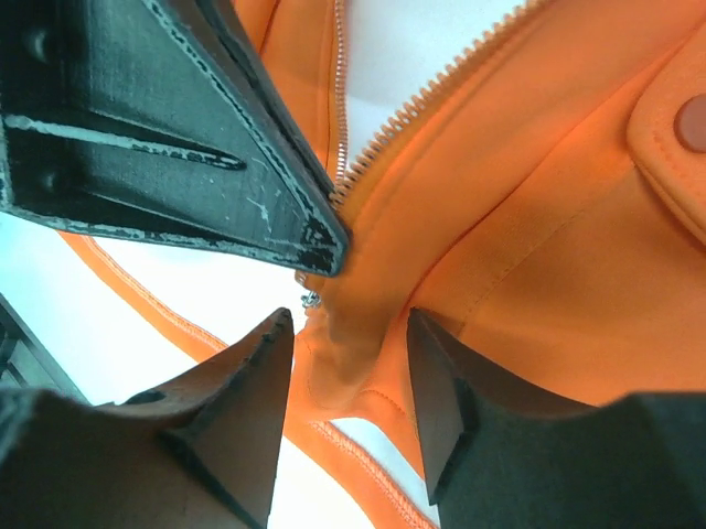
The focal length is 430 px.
Input: I want to know how far the spot at pixel (60, 100) is from the camera. No need to be exact. Reply in plain English.
Output: The z-distance from the camera to the spot at pixel (60, 100) is 0.10 metres.
Input: So which is further, the spot at pixel (270, 362) or the spot at pixel (293, 15)? Reply in plain English.
Output: Of the spot at pixel (270, 362) and the spot at pixel (293, 15), the more distant from the viewpoint is the spot at pixel (293, 15).
Input: In this picture, how far from the camera is the spot at pixel (467, 384)? No need to be exact. Reply in plain English.
Output: The spot at pixel (467, 384) lies at roughly 0.08 metres from the camera.
Input: Tell me how far into the scene the spot at pixel (202, 169) sits, measured from the camera. No need to be exact. Reply in plain English.
Output: The depth of the spot at pixel (202, 169) is 0.10 metres.
Input: So is the spot at pixel (248, 400) further from the camera than 0.042 metres, would you say?
Output: Yes.
